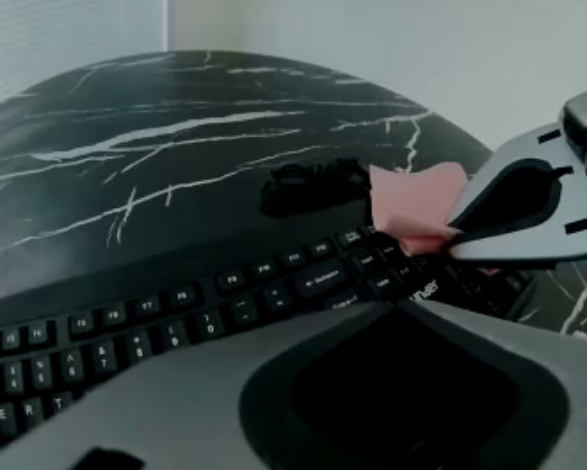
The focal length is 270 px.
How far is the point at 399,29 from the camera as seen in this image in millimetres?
531

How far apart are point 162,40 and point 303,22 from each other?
546 millimetres

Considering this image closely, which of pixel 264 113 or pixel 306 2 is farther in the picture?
pixel 306 2

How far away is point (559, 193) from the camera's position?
0.097 metres

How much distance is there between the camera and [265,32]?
2.834ft

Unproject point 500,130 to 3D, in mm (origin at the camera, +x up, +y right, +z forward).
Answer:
(245, 506, 495)

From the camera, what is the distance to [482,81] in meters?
0.458

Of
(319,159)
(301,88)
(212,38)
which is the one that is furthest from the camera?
(212,38)

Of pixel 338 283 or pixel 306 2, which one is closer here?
pixel 338 283

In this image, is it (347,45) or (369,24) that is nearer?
(369,24)

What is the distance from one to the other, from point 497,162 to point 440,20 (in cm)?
59.3

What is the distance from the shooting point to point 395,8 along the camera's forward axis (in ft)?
1.644

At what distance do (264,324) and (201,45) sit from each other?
116.5 cm

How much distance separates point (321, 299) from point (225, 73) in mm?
365

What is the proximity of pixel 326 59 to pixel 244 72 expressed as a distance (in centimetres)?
51.2

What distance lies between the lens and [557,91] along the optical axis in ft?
1.112

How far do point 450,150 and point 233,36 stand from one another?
3.447 ft

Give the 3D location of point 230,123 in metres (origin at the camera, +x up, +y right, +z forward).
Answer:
(0.119, -0.076, 0.295)

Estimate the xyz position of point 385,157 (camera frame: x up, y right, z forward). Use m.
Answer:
(0.087, 0.102, 0.287)

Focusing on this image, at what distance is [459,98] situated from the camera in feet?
1.730

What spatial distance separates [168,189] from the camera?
0.230 m

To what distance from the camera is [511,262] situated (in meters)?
0.121

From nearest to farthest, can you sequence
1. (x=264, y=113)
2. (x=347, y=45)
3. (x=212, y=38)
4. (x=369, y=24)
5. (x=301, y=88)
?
(x=264, y=113)
(x=301, y=88)
(x=369, y=24)
(x=347, y=45)
(x=212, y=38)
